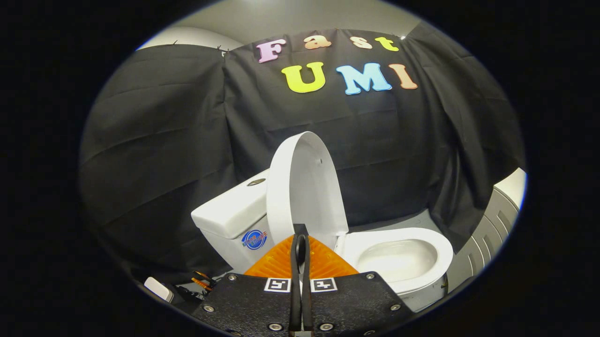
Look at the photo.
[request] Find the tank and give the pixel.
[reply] (235, 210)
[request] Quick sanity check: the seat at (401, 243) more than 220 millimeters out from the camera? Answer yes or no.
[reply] yes
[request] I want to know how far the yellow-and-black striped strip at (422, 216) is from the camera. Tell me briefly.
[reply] No yellow-and-black striped strip in view, so I can't say.
